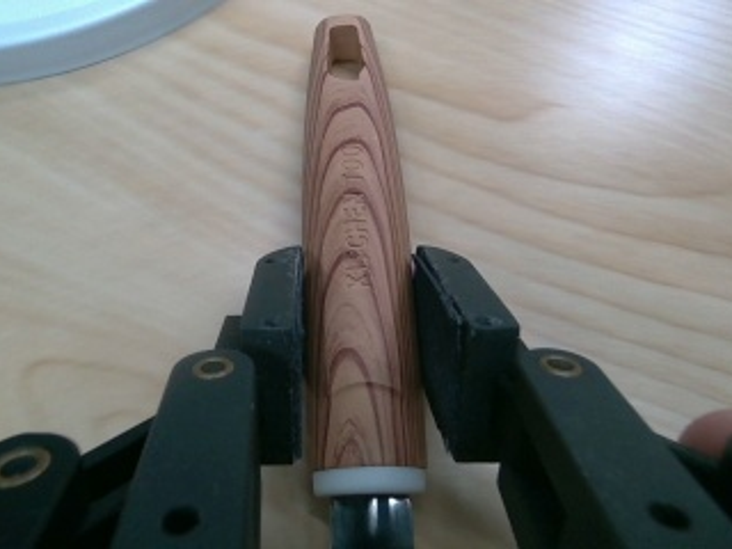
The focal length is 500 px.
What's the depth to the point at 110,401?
The depth is 4.1 inches.
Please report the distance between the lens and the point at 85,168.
The camera is 5.0 inches from the point at 85,168.
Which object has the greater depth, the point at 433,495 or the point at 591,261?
That's the point at 591,261.
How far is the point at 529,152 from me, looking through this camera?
I'd estimate 5.3 inches.
